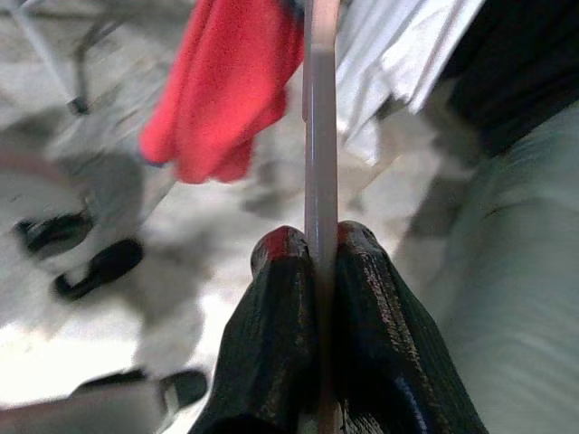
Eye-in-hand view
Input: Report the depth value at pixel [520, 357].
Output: 41.5 cm.
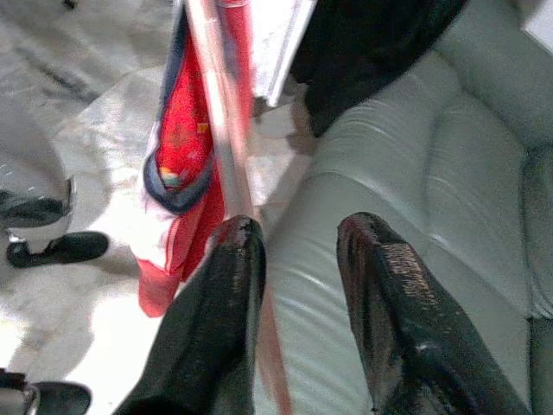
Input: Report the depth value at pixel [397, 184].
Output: 67.2 cm.
